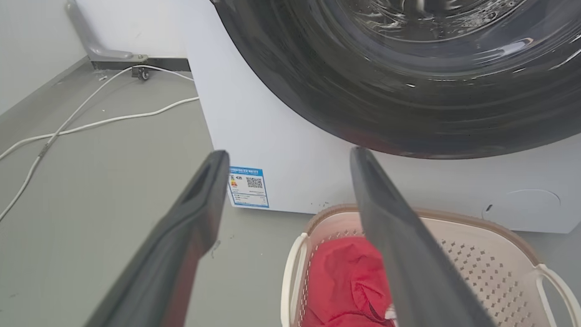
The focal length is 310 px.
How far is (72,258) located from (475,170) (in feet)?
2.358

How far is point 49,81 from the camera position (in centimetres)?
94.4

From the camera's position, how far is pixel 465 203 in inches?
19.38

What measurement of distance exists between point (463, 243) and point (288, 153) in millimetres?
284

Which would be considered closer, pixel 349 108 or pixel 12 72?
pixel 349 108

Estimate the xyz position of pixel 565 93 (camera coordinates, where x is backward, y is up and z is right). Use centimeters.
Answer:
(-29.0, 7.1, 28.3)

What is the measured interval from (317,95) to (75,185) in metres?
0.673

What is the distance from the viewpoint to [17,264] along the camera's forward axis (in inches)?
23.54

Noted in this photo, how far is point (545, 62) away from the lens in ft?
0.950

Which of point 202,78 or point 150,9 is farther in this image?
point 150,9

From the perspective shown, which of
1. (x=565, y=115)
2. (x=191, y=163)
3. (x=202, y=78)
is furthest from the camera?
(x=191, y=163)

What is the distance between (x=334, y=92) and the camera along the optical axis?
34.4 cm

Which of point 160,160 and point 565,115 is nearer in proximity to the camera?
point 565,115

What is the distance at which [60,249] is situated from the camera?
0.615 meters

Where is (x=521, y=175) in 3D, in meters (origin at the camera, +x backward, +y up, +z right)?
(-0.428, -0.019, 0.336)

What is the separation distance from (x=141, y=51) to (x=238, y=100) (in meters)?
0.860

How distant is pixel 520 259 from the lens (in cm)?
37.7

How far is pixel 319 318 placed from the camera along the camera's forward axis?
392mm

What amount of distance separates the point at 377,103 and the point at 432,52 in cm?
9.7

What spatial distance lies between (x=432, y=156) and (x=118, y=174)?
2.280 feet

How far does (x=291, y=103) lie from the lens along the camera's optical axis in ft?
1.199

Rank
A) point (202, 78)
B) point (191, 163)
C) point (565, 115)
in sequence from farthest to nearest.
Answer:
1. point (191, 163)
2. point (202, 78)
3. point (565, 115)

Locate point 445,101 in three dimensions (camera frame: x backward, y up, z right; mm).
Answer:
(-331, 69, 173)
